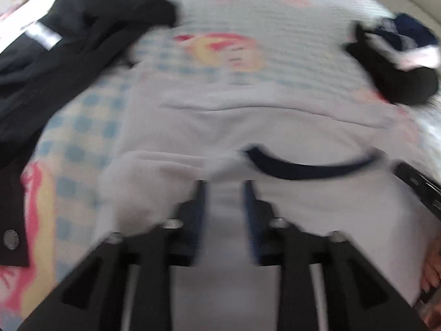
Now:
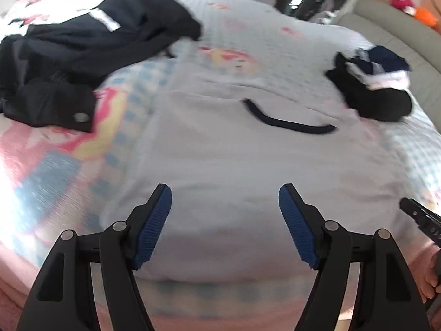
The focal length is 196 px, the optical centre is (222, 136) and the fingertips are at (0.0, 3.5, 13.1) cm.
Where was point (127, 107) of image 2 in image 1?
[56, 211]
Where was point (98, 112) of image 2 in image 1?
[28, 223]
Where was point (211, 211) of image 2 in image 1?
out of view
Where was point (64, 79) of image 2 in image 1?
out of view
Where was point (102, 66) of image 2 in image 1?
[33, 117]
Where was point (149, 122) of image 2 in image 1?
[96, 226]
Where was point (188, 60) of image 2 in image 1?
[155, 66]
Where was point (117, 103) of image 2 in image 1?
[44, 204]
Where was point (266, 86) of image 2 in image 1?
[279, 99]
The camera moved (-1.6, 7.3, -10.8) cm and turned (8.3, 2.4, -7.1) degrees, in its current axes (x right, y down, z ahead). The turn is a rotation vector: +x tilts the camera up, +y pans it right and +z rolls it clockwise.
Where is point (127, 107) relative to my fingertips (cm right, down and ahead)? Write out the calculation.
Same point in image 1: (56, 211)
Lens distortion: too large to triangulate
Estimated depth ≈ 18.4 cm
Right of the camera ≈ -9.9 cm
Down from the camera ≈ -3.0 cm
From the fingertips = (right, down, depth) − fingertips = (-9.9, -3.0, 18.4) − (0.0, 3.5, 13.1) = (-9.9, -6.5, 5.3) cm
Between the fingers? no
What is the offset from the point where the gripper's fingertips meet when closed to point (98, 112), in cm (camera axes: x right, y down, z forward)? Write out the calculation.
Same point in image 1: (28, 223)
Lens distortion: too large to triangulate
Estimated depth ≈ 16.5 cm
Right of the camera ≈ -12.3 cm
Down from the camera ≈ -2.3 cm
From the fingertips = (right, down, depth) − fingertips = (-12.3, -2.3, 16.5) − (0.0, 3.5, 13.1) = (-12.3, -5.8, 3.4) cm
Between the fingers? no
